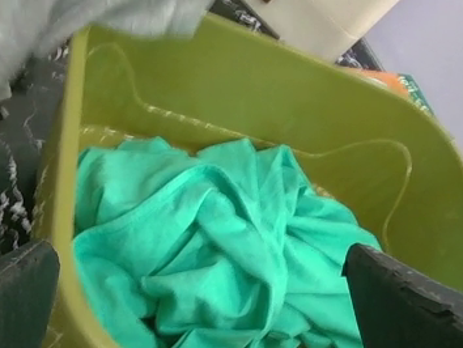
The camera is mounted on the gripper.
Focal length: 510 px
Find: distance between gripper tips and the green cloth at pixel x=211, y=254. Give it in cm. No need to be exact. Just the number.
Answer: 21
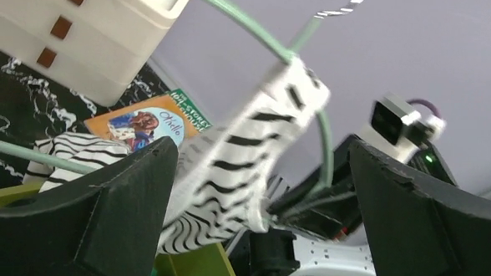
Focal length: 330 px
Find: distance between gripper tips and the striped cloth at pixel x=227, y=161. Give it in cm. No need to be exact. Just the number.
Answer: 6
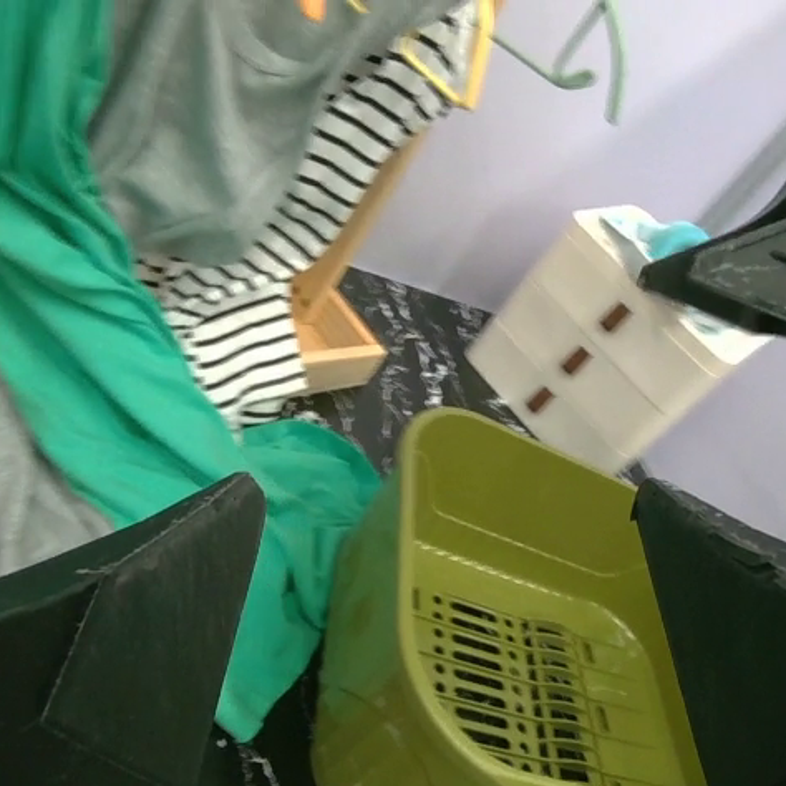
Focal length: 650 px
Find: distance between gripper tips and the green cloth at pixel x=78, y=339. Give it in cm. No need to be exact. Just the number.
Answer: 36
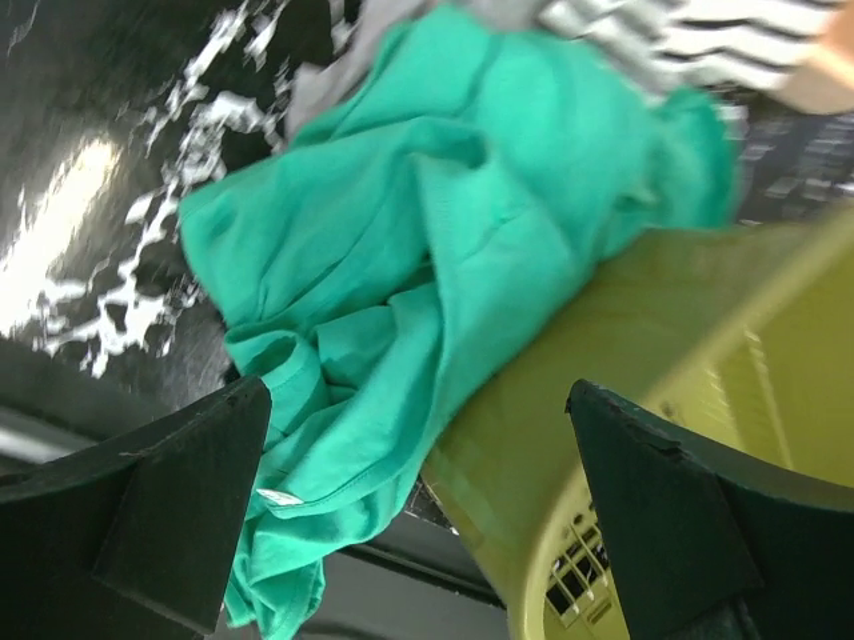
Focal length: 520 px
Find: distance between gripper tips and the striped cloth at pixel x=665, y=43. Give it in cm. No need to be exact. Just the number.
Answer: 27
